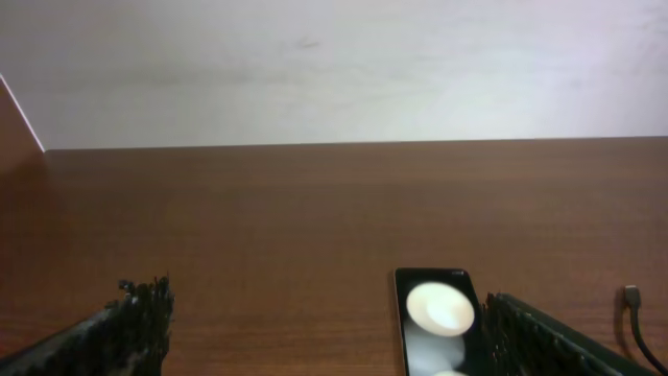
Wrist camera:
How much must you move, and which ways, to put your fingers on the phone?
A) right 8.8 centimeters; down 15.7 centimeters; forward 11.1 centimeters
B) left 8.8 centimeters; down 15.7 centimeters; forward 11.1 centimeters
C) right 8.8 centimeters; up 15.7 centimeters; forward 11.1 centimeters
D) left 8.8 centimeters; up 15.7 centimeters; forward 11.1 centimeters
A)
